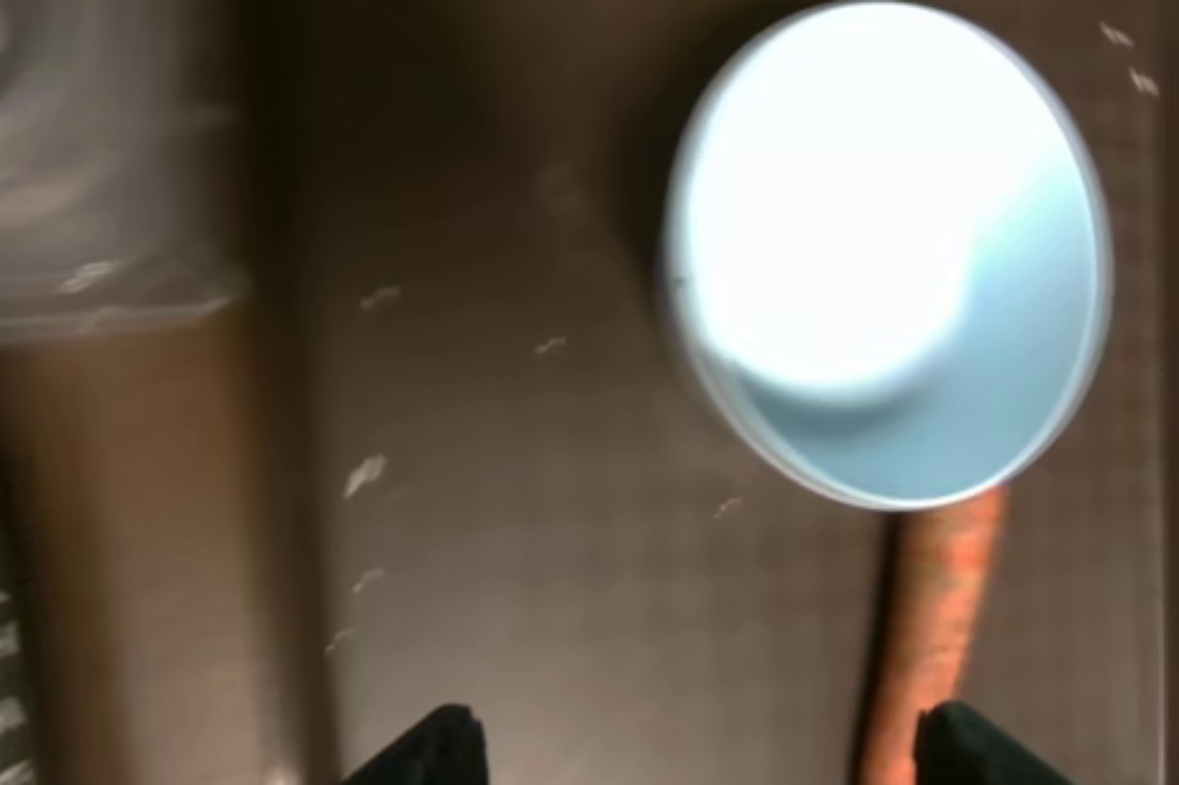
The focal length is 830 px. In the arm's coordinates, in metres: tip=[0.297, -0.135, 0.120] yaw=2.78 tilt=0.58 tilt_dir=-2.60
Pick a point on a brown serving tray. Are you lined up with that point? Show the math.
Brown serving tray: at (594, 581)
Where the gripper would land: (503, 574)
Error right in the picture ≈ 0.024 m
Error up in the picture ≈ -0.003 m
Picture right, in the arm's axes = (cos(yaw), sin(yaw)) = (cos(2.78), sin(2.78)) = (-0.935, 0.354)
Picture up, in the arm's axes = (-sin(yaw), cos(yaw)) = (-0.354, -0.935)
Move = error right × picture right + error up × picture up = 0.024 × (-0.935, 0.354) + (-0.003) × (-0.354, -0.935) = (-0.021, 0.011) m
New position = tip + move = (0.297, -0.135) + (-0.021, 0.011) = (0.276, -0.124) m
Length of the move = √((-0.021)² + 0.011²) = 0.024 m
Lined up (within 0.02 m)? 0.024 ≥ 0.02, so no
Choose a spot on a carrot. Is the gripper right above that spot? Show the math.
Carrot: at (947, 543)
Where the gripper would land: (503, 574)
Error right in the picture ≈ 0.117 m
Error up in the picture ≈ 0.006 m
Picture right, in the arm's axes = (cos(yaw), sin(yaw)) = (cos(2.78), sin(2.78)) = (-0.935, 0.354)
Picture up, in the arm's axes = (-sin(yaw), cos(yaw)) = (-0.354, -0.935)
Move = error right × picture right + error up × picture up = 0.117 × (-0.935, 0.354) + 0.006 × (-0.354, -0.935) = (-0.112, 0.036) m
New position = tip + move = (0.297, -0.135) + (-0.112, 0.036) = (0.185, -0.099) m
Length of the move = √((-0.112)² + 0.036²) = 0.118 m
Lined up (within 0.02 m)? 0.118 ≥ 0.02, so no
